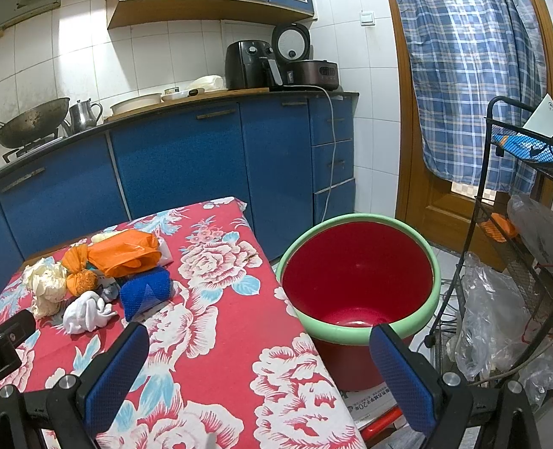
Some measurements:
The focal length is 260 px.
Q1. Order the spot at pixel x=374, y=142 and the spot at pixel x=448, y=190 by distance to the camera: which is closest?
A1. spot at pixel x=448, y=190

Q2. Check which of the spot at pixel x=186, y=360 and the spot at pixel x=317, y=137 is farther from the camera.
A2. spot at pixel x=317, y=137

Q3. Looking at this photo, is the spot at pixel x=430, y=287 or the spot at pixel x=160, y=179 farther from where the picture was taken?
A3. spot at pixel x=160, y=179

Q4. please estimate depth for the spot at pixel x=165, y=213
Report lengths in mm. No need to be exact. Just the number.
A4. 534

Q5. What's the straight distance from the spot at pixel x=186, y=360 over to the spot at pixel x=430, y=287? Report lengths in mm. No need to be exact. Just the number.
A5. 315

